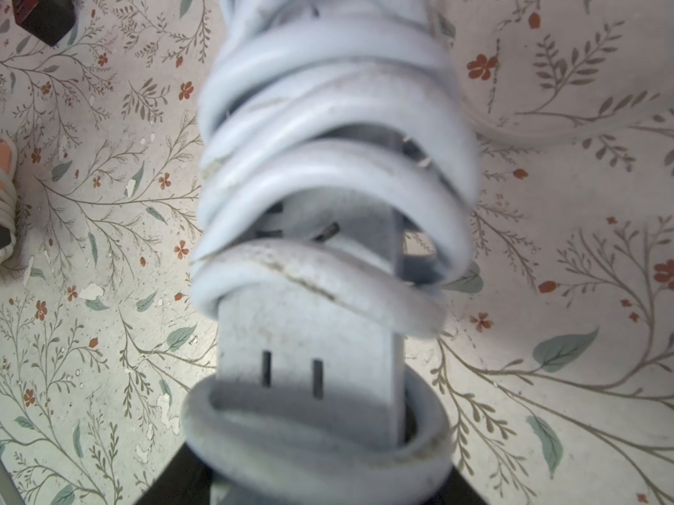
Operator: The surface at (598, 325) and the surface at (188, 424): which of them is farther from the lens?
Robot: The surface at (598, 325).
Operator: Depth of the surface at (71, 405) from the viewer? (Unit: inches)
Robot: About 9.3 inches.
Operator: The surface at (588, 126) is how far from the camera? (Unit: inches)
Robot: About 6.8 inches.
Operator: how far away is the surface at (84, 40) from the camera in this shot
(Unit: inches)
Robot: About 11.2 inches.
